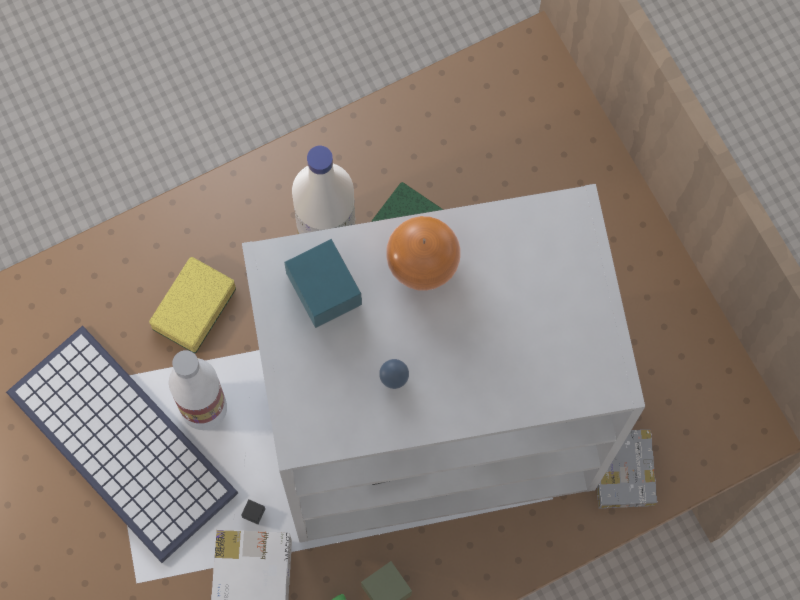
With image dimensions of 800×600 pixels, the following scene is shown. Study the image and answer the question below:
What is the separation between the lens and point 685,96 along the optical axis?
7.194ft

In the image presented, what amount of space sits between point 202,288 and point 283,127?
3.058ft

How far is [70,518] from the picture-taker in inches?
91.84

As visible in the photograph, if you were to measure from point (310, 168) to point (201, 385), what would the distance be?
29.3cm

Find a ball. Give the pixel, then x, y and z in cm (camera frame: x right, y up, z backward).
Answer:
[394, 373], at (-0.6, -7.5, -187.3)

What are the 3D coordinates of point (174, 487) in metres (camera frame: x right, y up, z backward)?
(-0.285, -0.237, -2.327)

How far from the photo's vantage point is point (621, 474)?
2.33 metres

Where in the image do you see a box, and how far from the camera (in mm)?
[323,283], 1887 mm

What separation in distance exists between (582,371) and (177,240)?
2.411 feet

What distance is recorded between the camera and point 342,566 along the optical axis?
231.8 centimetres

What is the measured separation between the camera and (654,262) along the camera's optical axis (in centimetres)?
243.5

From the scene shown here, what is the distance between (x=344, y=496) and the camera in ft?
7.14

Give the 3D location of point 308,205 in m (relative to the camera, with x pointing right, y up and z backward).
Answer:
(-0.111, 0.115, -2.238)

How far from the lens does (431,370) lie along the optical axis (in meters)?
1.91

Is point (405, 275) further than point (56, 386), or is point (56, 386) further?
point (56, 386)

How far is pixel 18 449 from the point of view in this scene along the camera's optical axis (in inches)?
92.81

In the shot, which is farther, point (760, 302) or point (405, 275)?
point (760, 302)

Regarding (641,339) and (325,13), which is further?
(325,13)

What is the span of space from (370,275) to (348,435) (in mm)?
173
